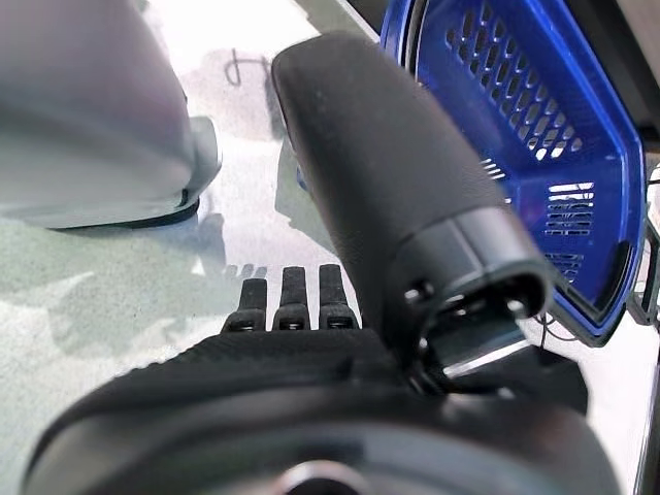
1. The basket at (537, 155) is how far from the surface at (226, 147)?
51.0 cm.
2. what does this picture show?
a close-up wrist view of a black robot hand above a pale surface, with a blue plastic basket on the right and a whitish rounded object on the left.
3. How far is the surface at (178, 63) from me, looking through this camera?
47.5 cm.
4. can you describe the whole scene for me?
a black robotic hand fills the bottom and middle of the view, with three finger tips pointing up and a thick thumb-like part sticking out over a pale surface. a blue plastic basket with slotted holes sits at the upper right, and part of a smooth whitish-grey object is at the upper left. bright light casts shadows across the surface.
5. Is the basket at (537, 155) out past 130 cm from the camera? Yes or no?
No.
